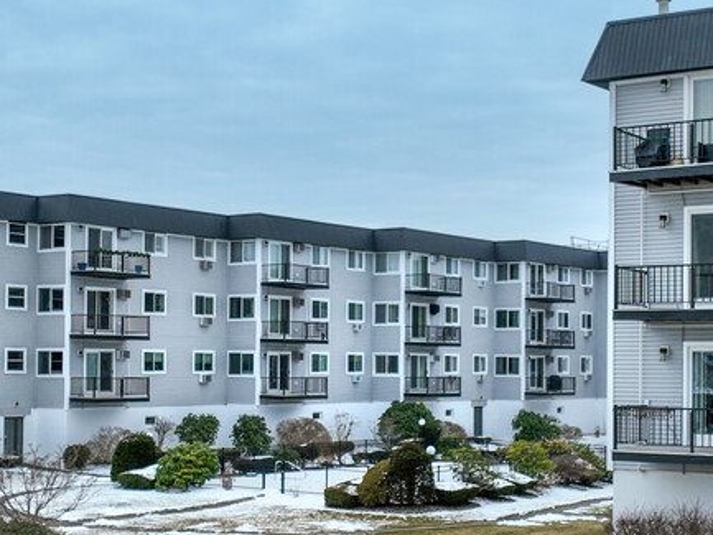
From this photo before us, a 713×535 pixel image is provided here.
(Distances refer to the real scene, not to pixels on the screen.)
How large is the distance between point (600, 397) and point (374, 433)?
17.9 metres

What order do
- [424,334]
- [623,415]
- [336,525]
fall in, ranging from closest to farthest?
[623,415] < [336,525] < [424,334]

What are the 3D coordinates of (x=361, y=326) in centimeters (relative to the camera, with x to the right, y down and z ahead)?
(27, 308, 5859)

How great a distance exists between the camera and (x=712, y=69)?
2079 centimetres

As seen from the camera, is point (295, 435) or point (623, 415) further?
point (295, 435)

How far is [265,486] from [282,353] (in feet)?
55.0

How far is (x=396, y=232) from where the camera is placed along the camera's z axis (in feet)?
197

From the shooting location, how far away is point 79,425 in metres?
47.4

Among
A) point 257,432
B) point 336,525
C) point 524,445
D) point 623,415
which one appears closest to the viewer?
point 623,415

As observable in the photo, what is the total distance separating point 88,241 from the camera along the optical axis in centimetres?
4855

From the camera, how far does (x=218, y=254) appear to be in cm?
5382

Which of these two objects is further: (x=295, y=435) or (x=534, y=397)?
(x=534, y=397)

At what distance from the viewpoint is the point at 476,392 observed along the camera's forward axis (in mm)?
63713

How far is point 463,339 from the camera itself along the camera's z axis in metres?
63.0

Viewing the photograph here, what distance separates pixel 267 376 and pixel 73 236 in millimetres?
11493

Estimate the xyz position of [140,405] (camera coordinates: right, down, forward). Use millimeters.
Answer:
(-9286, 6008, 49443)

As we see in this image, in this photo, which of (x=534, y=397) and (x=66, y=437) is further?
(x=534, y=397)

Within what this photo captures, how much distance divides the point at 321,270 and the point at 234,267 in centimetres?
431

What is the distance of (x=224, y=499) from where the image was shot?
35.1 metres

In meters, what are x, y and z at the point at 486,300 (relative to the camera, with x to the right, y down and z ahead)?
(7.43, 1.92, 65.10)

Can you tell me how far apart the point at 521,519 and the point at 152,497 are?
11969 millimetres

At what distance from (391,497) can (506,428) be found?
32.6 m

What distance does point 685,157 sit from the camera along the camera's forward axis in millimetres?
20726
